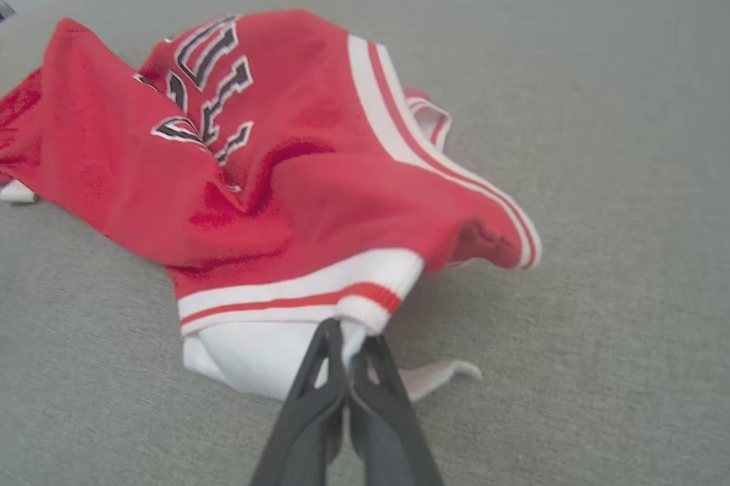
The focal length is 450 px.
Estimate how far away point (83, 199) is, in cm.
27.1
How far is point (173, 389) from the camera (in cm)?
20.9
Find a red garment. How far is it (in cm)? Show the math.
Pixel: (267, 177)
Opposite edges: (176, 291), (360, 38)
Span in the image = √((360 - 176)² + (291 - 38)²) = 313 px
Physical span ≈ 13.0 cm
Depth = focal length · physical span / span in the image = 450 · 13.0 / 313 = 18.7 cm
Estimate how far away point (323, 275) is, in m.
0.135
